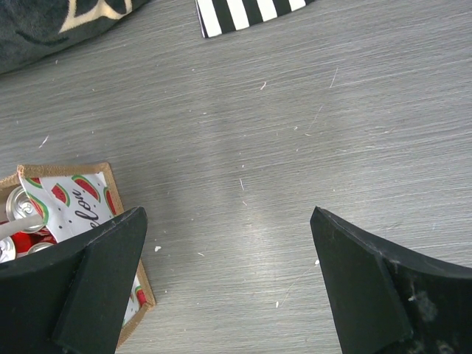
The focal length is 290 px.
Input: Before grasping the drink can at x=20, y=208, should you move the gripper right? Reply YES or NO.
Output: NO
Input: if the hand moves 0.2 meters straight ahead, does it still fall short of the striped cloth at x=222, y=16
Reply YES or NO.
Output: YES
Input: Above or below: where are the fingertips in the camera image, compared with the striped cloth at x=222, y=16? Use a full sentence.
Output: In the camera image, the fingertips are below the striped cloth at x=222, y=16.
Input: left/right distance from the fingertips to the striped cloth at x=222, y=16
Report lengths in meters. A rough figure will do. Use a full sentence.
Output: The arm's lateral step to align the jaws with the striped cloth at x=222, y=16 is 0.01 meters to the left.
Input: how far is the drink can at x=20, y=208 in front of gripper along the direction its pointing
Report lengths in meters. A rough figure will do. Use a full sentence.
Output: The fingertips would draw even with the drink can at x=20, y=208 after a forward move of 0.10 meters.
